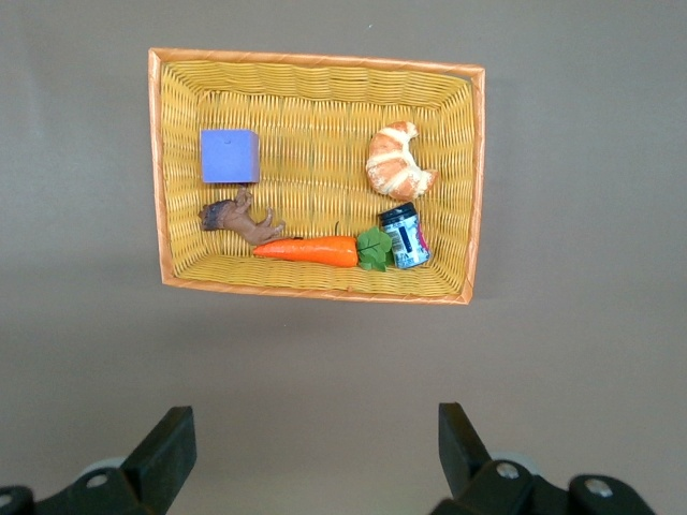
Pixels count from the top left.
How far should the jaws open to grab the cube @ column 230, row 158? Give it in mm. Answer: Something like 67 millimeters.
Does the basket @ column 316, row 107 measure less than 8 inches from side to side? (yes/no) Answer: no
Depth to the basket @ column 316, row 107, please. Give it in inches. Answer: Close to 21.5 inches.
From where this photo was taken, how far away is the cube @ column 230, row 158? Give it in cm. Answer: Its depth is about 50.0 centimeters.
